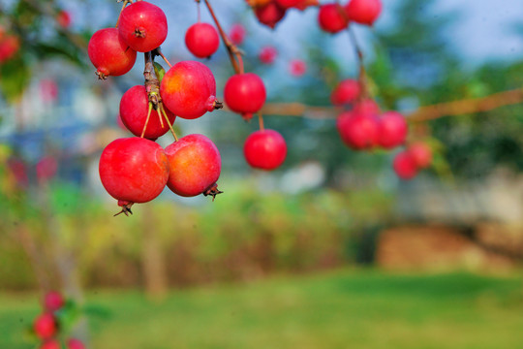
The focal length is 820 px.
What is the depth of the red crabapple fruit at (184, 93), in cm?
29.6
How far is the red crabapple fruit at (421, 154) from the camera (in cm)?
184.0
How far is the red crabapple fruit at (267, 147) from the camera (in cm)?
41.6
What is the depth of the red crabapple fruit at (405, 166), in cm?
189.0
